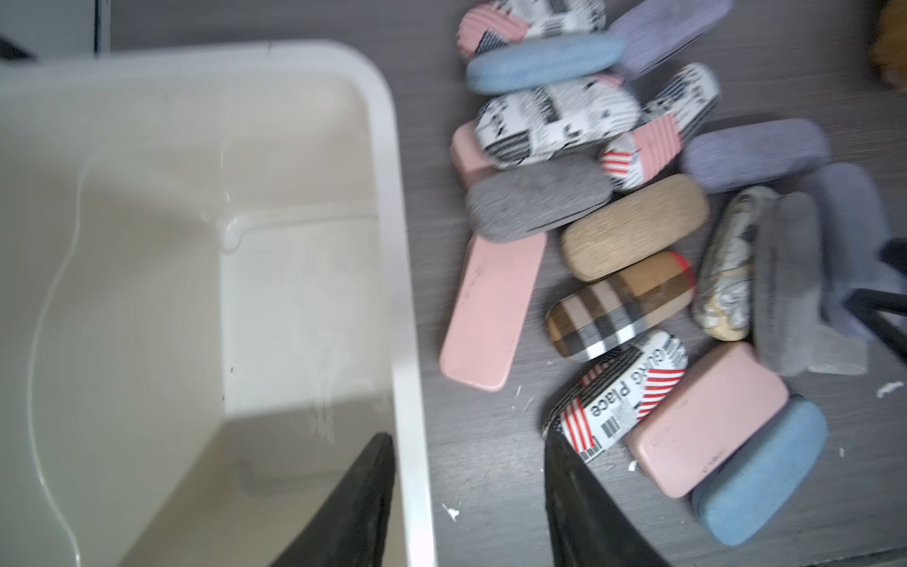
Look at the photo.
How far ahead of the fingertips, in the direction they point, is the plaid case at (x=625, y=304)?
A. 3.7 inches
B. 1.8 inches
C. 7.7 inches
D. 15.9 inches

C.

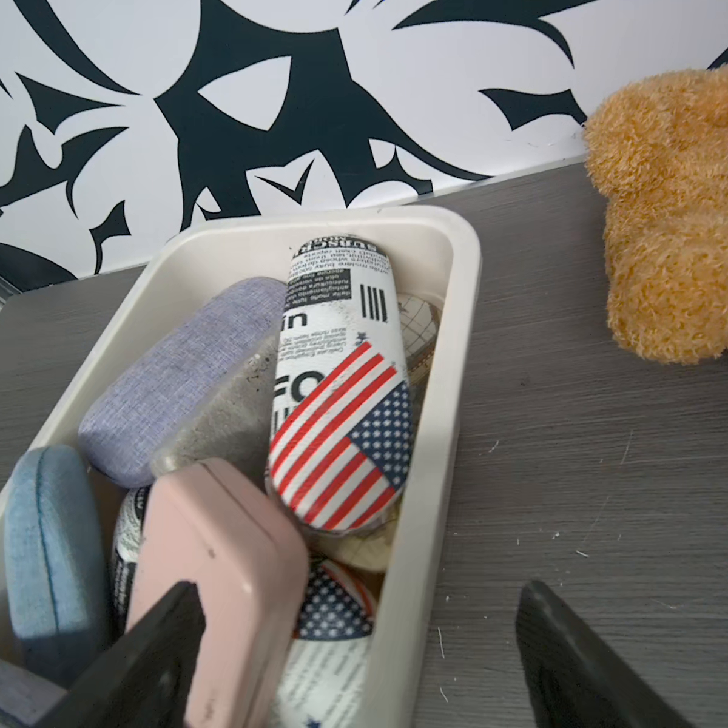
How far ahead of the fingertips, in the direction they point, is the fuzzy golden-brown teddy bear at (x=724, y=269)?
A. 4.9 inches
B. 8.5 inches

A.

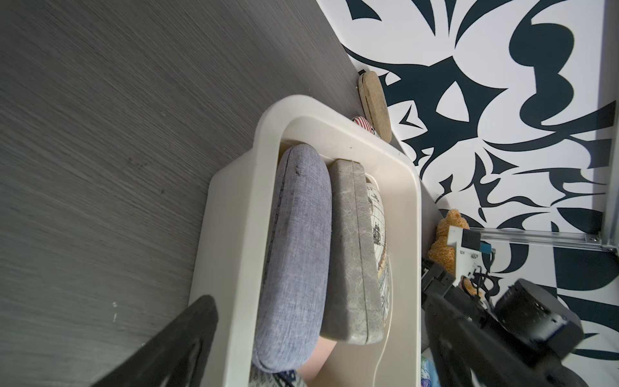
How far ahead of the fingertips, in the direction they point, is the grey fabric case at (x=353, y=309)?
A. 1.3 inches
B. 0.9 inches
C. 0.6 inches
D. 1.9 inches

D.

